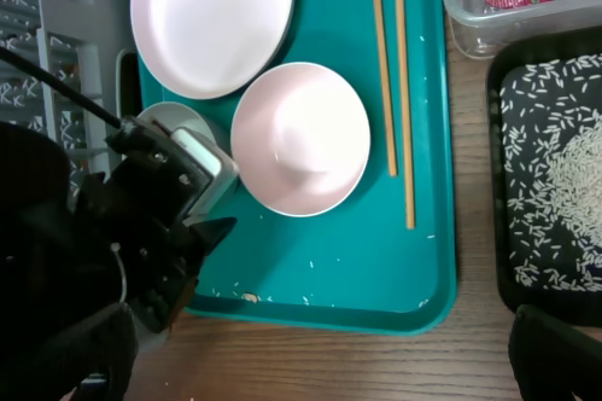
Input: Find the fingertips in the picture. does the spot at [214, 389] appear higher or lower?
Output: The spot at [214, 389] is lower in the picture.
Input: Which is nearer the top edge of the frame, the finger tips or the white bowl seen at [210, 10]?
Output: The white bowl seen at [210, 10] is closer to the top edge than the finger tips.
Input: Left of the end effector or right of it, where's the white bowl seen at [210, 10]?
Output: Left, judging by the image.
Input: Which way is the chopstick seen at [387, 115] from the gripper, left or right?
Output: Hmm, right.
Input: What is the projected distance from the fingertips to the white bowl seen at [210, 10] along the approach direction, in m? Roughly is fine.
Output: Roughly 0.34 m.
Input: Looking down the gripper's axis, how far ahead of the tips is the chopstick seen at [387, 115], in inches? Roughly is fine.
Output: It's 9 in.
